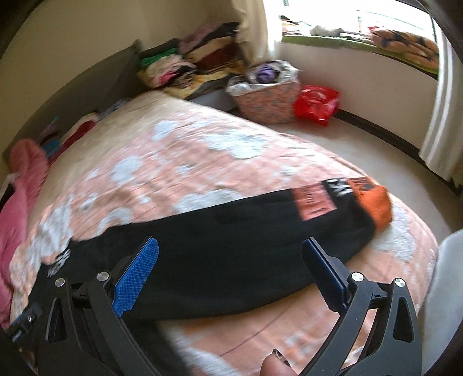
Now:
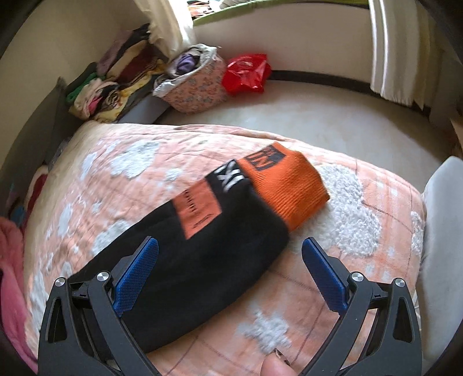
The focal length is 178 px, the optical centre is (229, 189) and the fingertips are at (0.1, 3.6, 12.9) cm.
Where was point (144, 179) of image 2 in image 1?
[257, 164]
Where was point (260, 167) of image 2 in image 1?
[361, 188]
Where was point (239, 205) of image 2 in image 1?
[348, 207]
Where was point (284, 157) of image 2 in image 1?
[374, 187]
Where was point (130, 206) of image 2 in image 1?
[240, 181]
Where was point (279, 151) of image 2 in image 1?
[370, 183]
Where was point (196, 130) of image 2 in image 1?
[301, 143]
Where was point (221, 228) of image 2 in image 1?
[332, 219]
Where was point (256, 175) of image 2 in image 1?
[359, 192]
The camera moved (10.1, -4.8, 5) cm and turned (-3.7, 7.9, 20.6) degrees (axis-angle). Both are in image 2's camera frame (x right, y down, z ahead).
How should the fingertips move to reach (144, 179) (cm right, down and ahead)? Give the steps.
In image 1: (257, 164)
Lens distortion: too large to triangulate
Depth by eye ≈ 22.6 cm
Right of the camera ≈ -11.8 cm
Down from the camera ≈ -1.5 cm
From the fingertips = (right, down, depth) - fingertips = (-11.8, -1.5, 22.6) - (0.1, 3.6, 12.9) = (-11.9, -5.1, 9.7) cm
Would the fingertips close on that exact spot? no
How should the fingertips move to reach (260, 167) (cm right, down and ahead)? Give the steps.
In image 1: (361, 188)
Lens distortion: too large to triangulate
Depth by eye ≈ 14.7 cm
Right of the camera = (x - centre x) × depth / focal length = (260 - 229) × 14.7 / 178 = 2.6 cm
Down from the camera = (y - centre y) × depth / focal length = (167 - 189) × 14.7 / 178 = -1.8 cm
From the fingertips = (right, down, depth) - fingertips = (2.6, -1.8, 14.7) - (0.1, 3.6, 12.9) = (2.5, -5.4, 1.8) cm
Would the fingertips close on that exact spot? no
